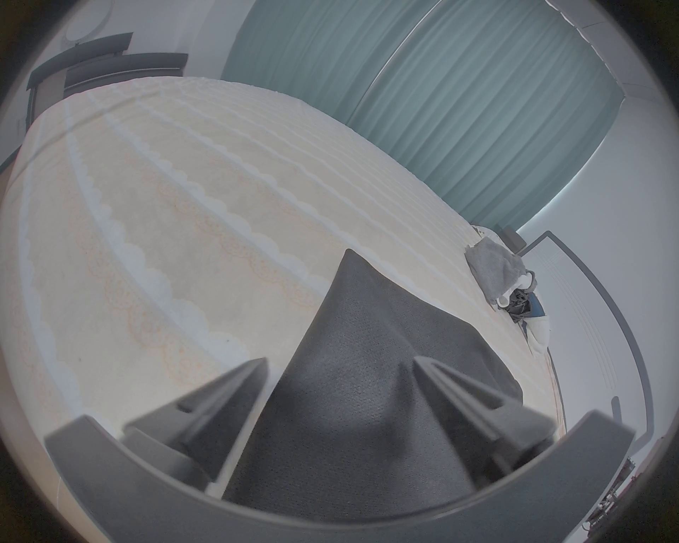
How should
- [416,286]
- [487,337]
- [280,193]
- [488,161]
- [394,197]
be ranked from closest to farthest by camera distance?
[280,193], [416,286], [487,337], [394,197], [488,161]

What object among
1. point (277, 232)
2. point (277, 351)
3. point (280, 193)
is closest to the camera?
point (277, 351)

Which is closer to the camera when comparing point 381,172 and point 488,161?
point 381,172

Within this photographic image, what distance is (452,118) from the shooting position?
94.7 centimetres

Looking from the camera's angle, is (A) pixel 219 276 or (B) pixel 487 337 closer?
(A) pixel 219 276

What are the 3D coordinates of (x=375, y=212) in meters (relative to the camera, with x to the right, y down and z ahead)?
(0.056, -0.092, 0.274)

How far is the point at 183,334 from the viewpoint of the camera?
0.07 m

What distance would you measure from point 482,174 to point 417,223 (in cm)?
136.4

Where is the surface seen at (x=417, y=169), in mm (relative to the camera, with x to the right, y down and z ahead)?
(626, -819, 1276)

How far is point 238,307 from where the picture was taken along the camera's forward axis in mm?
97

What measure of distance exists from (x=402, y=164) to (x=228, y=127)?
56.03 inches

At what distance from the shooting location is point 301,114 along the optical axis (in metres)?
0.56

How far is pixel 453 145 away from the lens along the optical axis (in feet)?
3.49

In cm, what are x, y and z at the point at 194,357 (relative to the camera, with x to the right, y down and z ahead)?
(-7.0, 4.2, 7.0)

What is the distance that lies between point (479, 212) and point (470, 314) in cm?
154.5

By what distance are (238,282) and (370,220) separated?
0.641 feet

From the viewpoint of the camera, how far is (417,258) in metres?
0.26

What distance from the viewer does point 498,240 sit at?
88.1 cm

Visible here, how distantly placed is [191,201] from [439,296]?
291 mm

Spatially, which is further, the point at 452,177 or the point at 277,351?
the point at 452,177

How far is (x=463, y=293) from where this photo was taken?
0.28m

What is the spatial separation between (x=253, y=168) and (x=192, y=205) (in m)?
0.10

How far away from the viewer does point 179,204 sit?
0.362 feet
